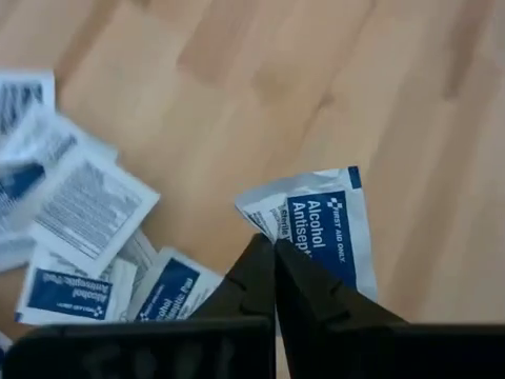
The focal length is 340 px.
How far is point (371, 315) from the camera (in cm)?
6.1
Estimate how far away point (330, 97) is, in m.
0.215
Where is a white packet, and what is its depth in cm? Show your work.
Pixel: (66, 298)
Opposite edges: (24, 283), (128, 300)
Size in pixels = sqrt((128 - 24)**2 + (300 - 283)**2) = 105 px
Physical size ~ 4.8 cm
Distance from the camera = focal length * physical size / size in pixels = 340 * 4.8 / 105 = 15.5 cm
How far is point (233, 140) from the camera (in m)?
0.198
